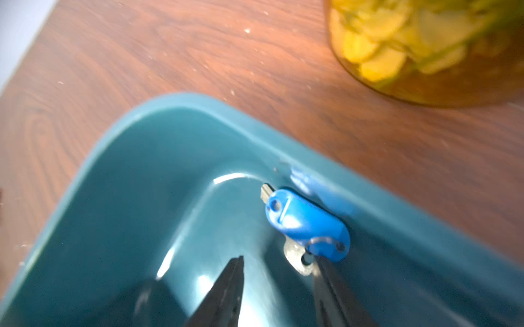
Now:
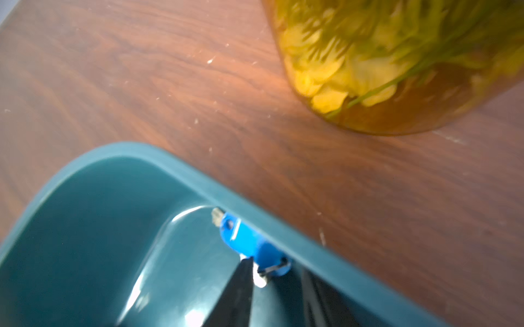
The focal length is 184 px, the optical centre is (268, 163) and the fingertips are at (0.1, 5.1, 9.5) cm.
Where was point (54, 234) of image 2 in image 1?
[107, 183]
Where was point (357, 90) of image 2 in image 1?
[421, 51]
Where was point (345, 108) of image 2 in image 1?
[401, 73]
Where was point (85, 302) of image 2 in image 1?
[130, 253]
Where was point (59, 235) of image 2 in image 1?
[110, 184]
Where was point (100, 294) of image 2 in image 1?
[143, 248]
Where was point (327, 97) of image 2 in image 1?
[378, 64]
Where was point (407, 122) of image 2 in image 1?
[476, 91]
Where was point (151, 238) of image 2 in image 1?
[187, 202]
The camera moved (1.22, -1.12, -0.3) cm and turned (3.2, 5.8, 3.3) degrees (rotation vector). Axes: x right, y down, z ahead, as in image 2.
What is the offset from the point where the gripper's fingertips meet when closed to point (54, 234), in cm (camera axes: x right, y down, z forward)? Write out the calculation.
Match in image 1: (107, 183)
Lens distortion: small, but non-square pixels can throw off triangulation
Estimated depth: about 7.7 cm
Right of the camera: about -9.0 cm
Down from the camera: about 2.8 cm
From the fingertips = (right, down, depth) - fingertips = (-9.0, 2.8, 7.7) - (0.1, 5.1, 9.5) = (-9.1, -2.3, -1.8) cm
Between the fingers? no
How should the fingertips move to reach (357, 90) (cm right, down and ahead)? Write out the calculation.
Match in image 1: (421, 51)
Lens distortion: small
With the camera's turn undone = (421, 51) rotated by (-3.2, -5.8, -3.3) degrees = (382, 65)
Shift in x = 382 - 357 = 25 px
Pixels from centre = 382 - 268 = 114 px
Depth = (focal length * move right - pixels from centre * move ahead) / shift = (184 * 1.22 - 114 * (-0.3)) / 25 = (224.48 - (-34.2)) / 25 = 258.68 / 25 = 10.3 cm
Right of the camera: about 5.0 cm
Down from the camera: about -3.8 cm
From the fingertips = (right, down, depth) - fingertips = (5.0, -3.8, 10.3) - (0.1, 5.1, 9.5) = (4.9, -8.9, 0.8) cm
Between the fingers? no
